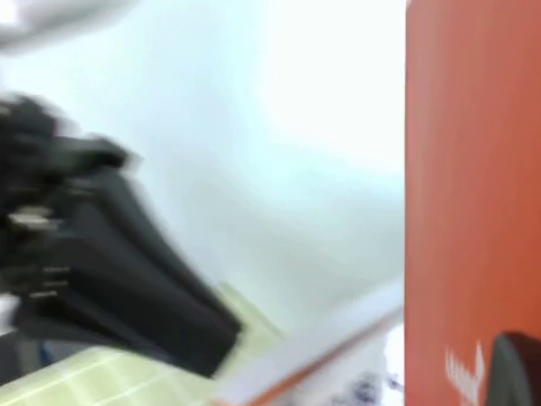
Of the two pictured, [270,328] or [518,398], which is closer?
[518,398]

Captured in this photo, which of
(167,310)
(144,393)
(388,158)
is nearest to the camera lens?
(167,310)

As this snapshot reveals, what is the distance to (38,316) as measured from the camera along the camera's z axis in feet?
0.880

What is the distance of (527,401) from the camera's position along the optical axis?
0.089 metres

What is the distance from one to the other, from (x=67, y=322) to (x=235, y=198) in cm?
48.2

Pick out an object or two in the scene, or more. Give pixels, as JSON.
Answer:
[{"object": "red cover", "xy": [525, 130]}]

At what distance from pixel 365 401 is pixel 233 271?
19.24 inches

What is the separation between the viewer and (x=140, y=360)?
2.371 feet

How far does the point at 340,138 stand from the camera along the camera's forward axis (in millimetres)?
590

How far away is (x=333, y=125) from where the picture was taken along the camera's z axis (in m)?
0.590

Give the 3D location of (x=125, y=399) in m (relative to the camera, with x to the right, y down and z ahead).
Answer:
(-0.140, 0.190, 0.680)

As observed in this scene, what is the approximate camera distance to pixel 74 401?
0.676 meters

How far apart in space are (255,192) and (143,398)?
230 millimetres

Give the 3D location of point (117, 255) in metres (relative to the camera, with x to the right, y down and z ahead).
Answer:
(-0.058, 0.020, 0.262)

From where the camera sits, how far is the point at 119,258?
10.32 inches

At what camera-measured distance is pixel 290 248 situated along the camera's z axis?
70.0 centimetres

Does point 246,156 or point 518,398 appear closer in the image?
point 518,398

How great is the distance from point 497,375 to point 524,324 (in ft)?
0.062
